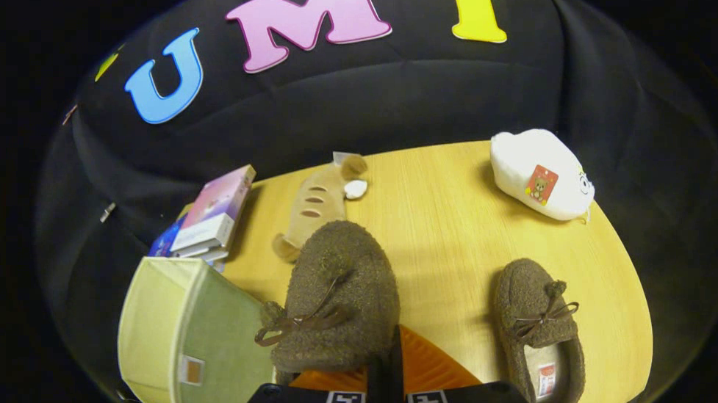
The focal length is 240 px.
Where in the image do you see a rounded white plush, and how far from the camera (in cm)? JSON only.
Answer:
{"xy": [541, 174], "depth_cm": 24.8}

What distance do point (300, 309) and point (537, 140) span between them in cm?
38.8

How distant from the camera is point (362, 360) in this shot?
0.088 meters

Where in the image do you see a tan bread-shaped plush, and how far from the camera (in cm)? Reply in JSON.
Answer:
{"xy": [314, 209], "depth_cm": 38.4}

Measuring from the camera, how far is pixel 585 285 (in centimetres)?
19.7

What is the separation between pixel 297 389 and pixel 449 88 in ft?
2.228

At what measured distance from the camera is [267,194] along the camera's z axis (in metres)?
0.607

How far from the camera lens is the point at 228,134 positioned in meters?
0.602

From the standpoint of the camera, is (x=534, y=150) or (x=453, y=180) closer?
(x=534, y=150)

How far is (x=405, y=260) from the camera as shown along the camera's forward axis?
0.331 metres

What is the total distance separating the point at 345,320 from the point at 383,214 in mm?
319

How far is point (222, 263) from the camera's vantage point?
0.431 metres

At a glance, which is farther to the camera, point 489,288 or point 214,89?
point 214,89

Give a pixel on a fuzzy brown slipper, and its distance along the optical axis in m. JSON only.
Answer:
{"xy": [340, 297], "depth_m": 0.122}

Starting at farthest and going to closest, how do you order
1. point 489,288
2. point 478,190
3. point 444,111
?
point 444,111, point 478,190, point 489,288

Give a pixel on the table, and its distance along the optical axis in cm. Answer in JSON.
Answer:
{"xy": [441, 209], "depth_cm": 39.2}

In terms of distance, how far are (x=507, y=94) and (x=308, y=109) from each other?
547mm

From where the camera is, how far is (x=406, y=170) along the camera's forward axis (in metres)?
0.516

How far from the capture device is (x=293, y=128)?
604mm

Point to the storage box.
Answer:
(187, 341)

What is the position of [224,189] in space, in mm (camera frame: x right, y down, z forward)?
(-307, -43, 491)

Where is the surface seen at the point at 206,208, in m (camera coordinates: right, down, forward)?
(-0.338, 0.003, 0.457)
